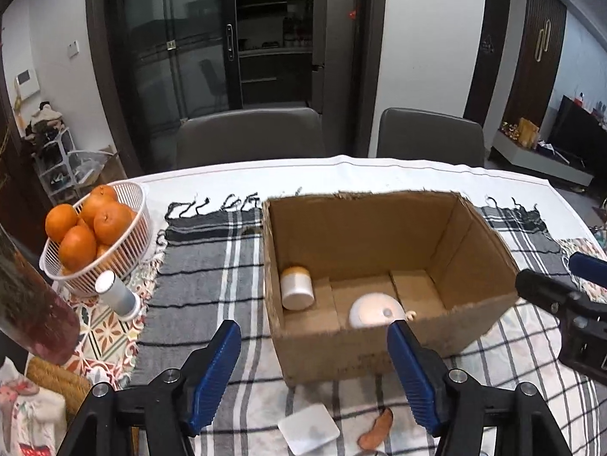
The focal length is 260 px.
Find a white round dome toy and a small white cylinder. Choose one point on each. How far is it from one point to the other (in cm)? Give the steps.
White round dome toy: at (377, 311), depth ≈ 29.8 cm
Small white cylinder: at (116, 293), depth ≈ 28.3 cm
Gap in the image plane ≈ 34.4 cm
Depth gap = 29.8 - 28.3 = 1.5 cm
Distance = √(gap in the image plane² + depth gap²) = √(34.4² + 1.5²) = 34.4 cm
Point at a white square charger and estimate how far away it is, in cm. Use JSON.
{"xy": [309, 429], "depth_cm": 22.6}
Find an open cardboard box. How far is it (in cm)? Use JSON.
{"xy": [479, 321], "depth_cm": 20.5}
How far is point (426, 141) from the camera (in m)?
0.64
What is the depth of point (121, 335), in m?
0.30
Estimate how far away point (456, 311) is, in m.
0.17
